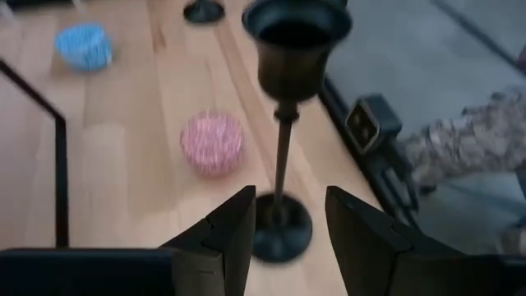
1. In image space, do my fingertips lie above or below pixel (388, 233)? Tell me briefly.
In the photo, the fingertips are above pixel (388, 233).
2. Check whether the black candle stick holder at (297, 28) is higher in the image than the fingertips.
Yes.
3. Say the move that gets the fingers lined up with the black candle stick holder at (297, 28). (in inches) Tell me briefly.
0.0 inches right and 2.5 inches up, then it's aligned.
